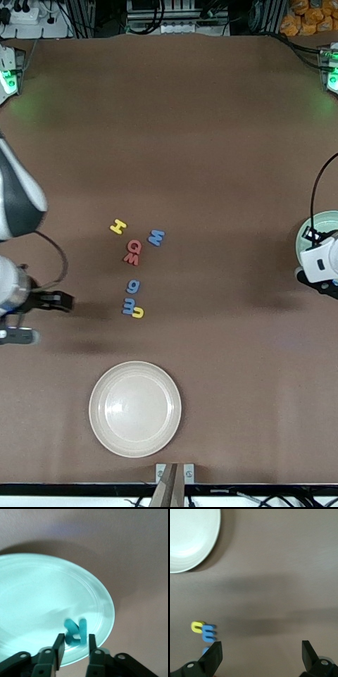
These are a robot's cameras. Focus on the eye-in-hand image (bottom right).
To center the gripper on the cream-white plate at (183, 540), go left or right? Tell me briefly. Hmm, left.
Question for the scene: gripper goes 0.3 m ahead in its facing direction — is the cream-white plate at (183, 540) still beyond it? No.
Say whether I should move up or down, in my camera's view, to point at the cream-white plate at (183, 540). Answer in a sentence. It's up.
